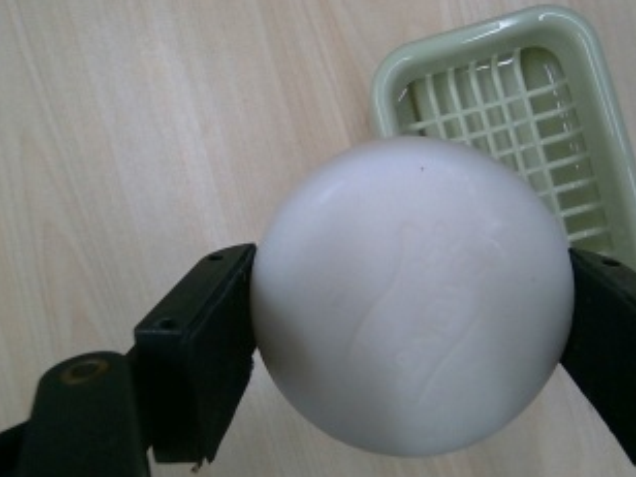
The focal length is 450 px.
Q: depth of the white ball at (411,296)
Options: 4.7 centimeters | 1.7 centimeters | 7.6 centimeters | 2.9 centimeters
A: 7.6 centimeters
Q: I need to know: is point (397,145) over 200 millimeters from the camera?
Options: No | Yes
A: No
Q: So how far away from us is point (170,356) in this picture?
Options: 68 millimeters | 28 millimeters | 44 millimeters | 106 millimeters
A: 68 millimeters
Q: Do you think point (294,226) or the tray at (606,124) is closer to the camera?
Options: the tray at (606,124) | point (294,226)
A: point (294,226)
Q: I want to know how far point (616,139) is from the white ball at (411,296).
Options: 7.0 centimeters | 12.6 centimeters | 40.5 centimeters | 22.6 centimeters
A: 12.6 centimeters
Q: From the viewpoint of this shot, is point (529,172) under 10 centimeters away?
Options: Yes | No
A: No
